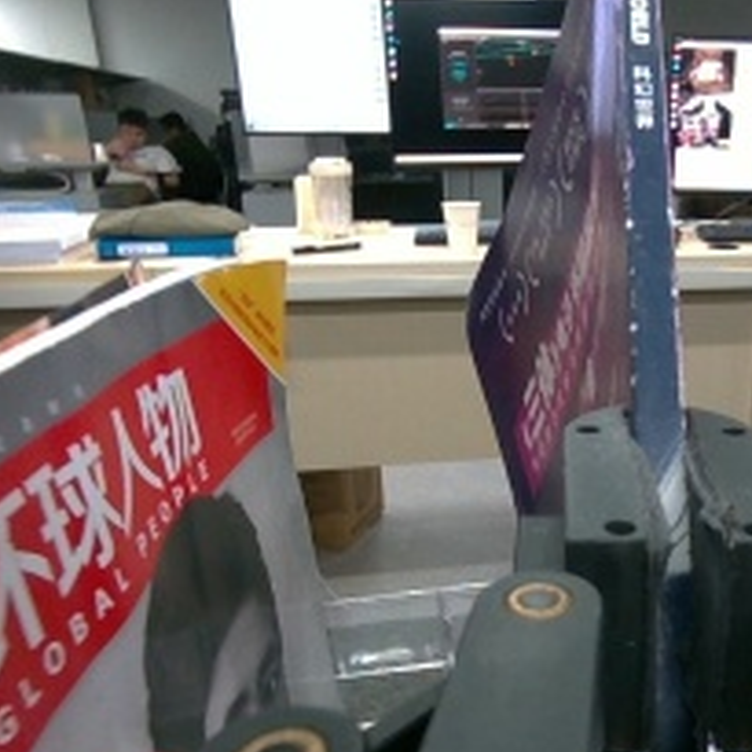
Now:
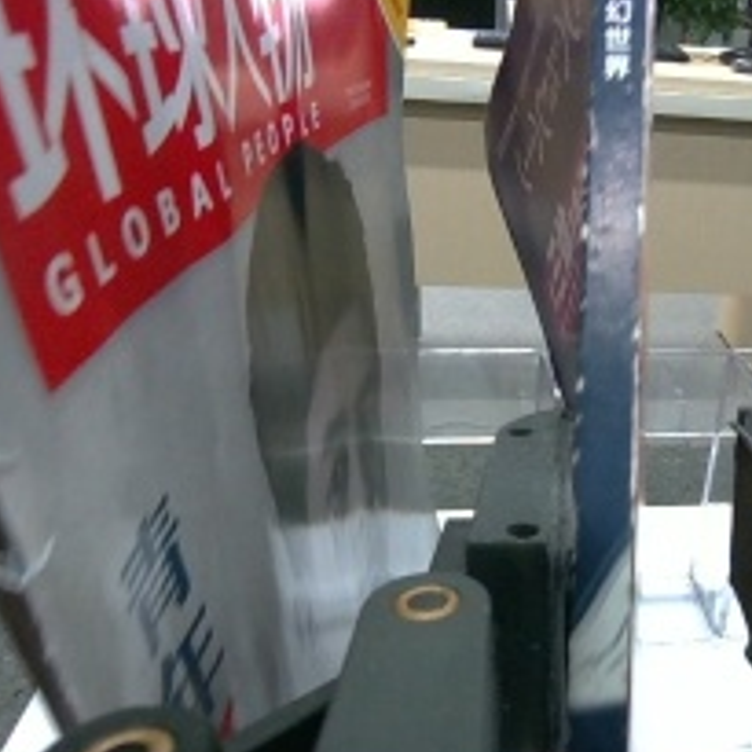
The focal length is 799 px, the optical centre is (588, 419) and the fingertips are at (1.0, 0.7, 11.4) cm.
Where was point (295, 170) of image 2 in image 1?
[187, 523]
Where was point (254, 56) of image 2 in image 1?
[147, 463]
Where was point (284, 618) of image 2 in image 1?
out of view
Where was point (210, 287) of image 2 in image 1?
[113, 661]
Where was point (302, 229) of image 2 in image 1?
[195, 562]
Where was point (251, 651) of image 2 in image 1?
out of view
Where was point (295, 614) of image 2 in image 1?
out of view
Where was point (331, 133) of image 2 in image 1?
[220, 474]
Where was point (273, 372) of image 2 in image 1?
[170, 693]
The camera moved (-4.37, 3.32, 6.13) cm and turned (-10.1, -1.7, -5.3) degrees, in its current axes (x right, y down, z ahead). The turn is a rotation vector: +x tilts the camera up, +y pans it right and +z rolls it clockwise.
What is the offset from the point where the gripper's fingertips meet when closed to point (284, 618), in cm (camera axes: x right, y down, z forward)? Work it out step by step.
In image 1: out of view, so can't triangulate
Depth ~ 15.2 cm
Right of the camera = (x - centre x) * depth / focal length = (284 - 588) * 15.2 / 799 = -5.8 cm
Down from the camera = (y - centre y) * depth / focal length = (618 - 419) * 15.2 / 799 = 3.8 cm
From the fingertips = (right, down, depth) - fingertips = (-5.8, 3.8, 15.2) - (1.0, 0.7, 11.4) = (-6.8, 3.1, 3.8) cm
Between the fingers? no
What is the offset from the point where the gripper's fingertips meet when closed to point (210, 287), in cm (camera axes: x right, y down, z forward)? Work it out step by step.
In image 1: (113, 661)
Lens distortion: small
Without the rotation = (113, 661) rotated by (10.1, 1.7, 5.3) degrees = (146, 470)
Parallax in y = 470 - 287 = 183 px
Pixels from centre = 470 - 419 = 51 px
Depth = (focal length * move down - pixels from centre * move ahead) / parallax = (799 * 3.32 - 51 * 6.13) / 183 = (2652.68 - 312.63) / 183 = 2340.05 / 183 = 12.8 cm
Right of the camera = (x - centre x) * depth / focal length = (210 - 588) * 12.8 / 799 = -6.1 cm
Down from the camera = (y - centre y) * depth / focal length = (287 - 419) * 12.8 / 799 = -2.1 cm
From the fingertips = (right, down, depth) - fingertips = (-6.1, -2.1, 12.8) - (1.0, 0.7, 11.4) = (-7.1, -2.8, 1.4) cm
Between the fingers? no
